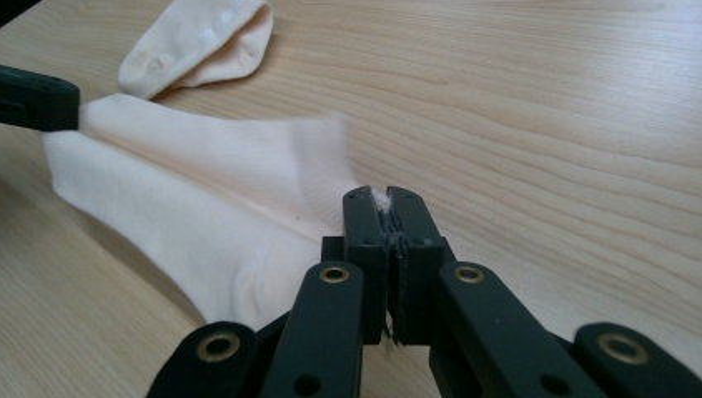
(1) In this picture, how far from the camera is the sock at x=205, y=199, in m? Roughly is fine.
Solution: Roughly 0.15 m
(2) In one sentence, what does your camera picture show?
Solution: My black gripper is at the edge of a pale sock spread on a wood-grain table, with a similar crumpled one lying behind it.
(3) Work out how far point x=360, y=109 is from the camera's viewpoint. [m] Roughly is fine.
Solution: Roughly 0.20 m
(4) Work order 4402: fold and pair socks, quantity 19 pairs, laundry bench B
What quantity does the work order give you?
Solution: 19 pairs
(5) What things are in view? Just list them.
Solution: Two pale socks, black gripper jaws, another dark tool, wood-grain table
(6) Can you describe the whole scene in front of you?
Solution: A pale, cream-pink sock is stretched out on a light wood-grain surface, with my black gripper's jaws closed at its near edge and another dark tool at its far left edge. A second bunched-up piece of similar fabric, which looks like another sock, lies behind it at the top of the view.
